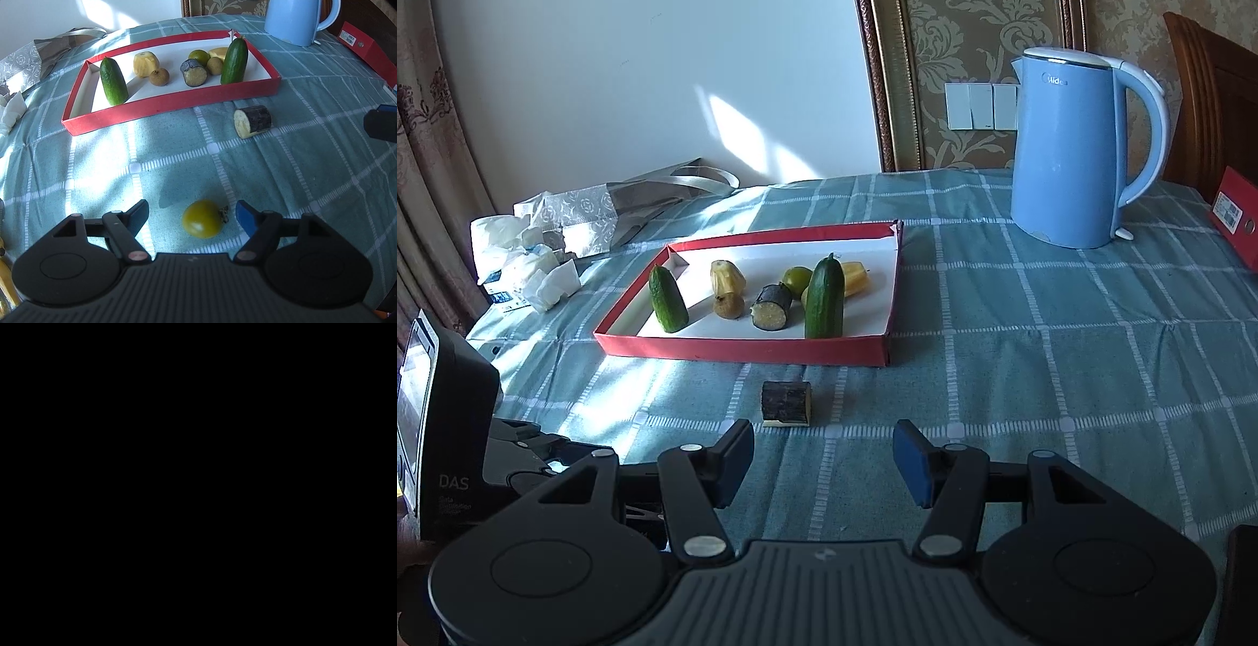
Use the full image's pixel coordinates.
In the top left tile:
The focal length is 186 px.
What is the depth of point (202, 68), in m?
0.243
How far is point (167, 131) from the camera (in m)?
0.227
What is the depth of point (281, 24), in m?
0.349
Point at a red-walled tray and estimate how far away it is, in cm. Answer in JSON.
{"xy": [158, 103], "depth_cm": 21.9}
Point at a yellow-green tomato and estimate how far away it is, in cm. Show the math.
Location: (202, 218)
Edge pixels: (197, 238), (211, 199)
Span in the image = sqrt((211 - 197)^2 + (238 - 199)^2) = 41 px
Physical span ≈ 3.5 cm
Depth = focal length * physical span / span in the image = 186 * 3.5 / 41 = 15.9 cm
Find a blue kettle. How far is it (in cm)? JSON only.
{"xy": [295, 19], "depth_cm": 31.8}
